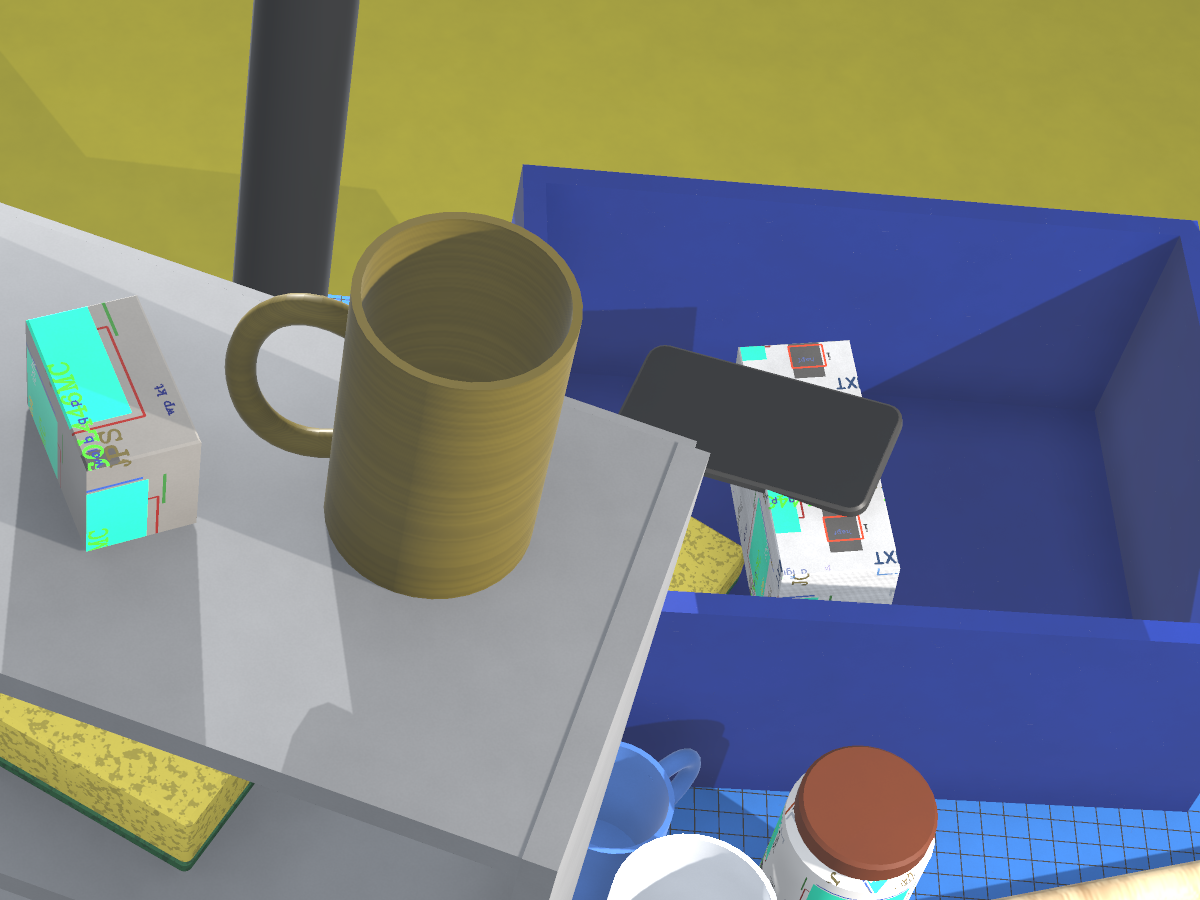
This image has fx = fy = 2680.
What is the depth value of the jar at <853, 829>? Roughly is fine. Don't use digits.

One hundred thirty-three centimetres.

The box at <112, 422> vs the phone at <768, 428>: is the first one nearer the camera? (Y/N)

Y.

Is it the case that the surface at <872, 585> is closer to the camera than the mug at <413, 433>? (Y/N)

N.

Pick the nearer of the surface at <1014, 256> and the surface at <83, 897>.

The surface at <83, 897>.

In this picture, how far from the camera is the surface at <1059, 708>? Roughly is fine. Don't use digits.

One hundred forty-three centimetres.

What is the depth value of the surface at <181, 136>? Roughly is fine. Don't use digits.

Two hundred ninety-nine centimetres.

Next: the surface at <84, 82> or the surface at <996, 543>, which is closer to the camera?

The surface at <996, 543>.

